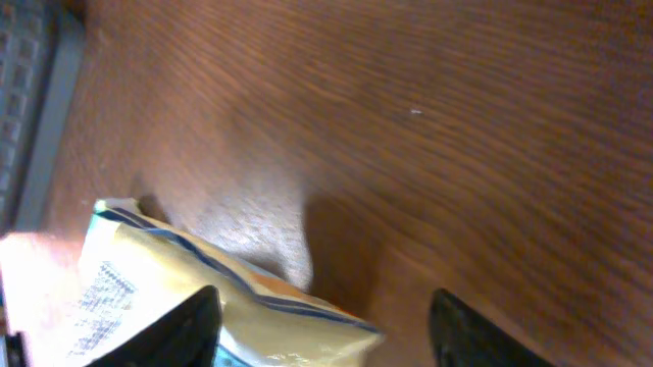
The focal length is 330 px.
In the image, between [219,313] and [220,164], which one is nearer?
[219,313]

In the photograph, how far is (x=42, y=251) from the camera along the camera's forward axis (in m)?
0.469

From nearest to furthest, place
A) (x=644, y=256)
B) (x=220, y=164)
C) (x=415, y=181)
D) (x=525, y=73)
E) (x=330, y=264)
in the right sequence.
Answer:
(x=644, y=256), (x=525, y=73), (x=415, y=181), (x=330, y=264), (x=220, y=164)

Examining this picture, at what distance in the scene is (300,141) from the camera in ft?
0.568

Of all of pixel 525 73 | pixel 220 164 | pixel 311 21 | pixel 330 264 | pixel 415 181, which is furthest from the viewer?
pixel 220 164

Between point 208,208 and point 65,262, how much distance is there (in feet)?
1.006

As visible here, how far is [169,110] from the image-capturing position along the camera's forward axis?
10.56 inches

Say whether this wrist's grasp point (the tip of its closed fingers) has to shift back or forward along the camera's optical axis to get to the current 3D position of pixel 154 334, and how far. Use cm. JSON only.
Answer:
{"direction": "back", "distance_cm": 3.0}

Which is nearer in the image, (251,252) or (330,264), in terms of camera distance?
(330,264)

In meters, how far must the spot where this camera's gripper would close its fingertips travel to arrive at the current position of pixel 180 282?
0.047

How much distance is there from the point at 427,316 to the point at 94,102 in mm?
436

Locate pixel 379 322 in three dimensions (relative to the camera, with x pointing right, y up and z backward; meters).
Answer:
(0.023, -0.057, -0.135)

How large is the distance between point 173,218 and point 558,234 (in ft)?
0.770

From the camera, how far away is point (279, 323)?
87 millimetres

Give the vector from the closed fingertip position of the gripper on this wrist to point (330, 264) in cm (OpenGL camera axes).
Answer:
(0.3, -0.3, -5.9)

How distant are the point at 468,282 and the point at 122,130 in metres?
0.338

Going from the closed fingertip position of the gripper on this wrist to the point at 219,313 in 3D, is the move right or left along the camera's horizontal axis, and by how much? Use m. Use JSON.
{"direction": "left", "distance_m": 0.030}

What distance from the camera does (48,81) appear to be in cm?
42.1

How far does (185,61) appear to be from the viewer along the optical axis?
26.1cm

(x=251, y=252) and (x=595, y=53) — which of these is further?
(x=251, y=252)

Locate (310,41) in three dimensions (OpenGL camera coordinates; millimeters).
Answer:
(-7, 75, -175)

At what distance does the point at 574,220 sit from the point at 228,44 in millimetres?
216

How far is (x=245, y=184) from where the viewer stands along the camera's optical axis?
198 mm

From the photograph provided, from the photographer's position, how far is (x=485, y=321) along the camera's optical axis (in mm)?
72

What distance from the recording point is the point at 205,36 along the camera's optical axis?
24.5 cm

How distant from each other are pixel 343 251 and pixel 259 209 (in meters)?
0.061

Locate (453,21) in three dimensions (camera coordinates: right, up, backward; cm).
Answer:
(5.1, 6.2, -12.8)
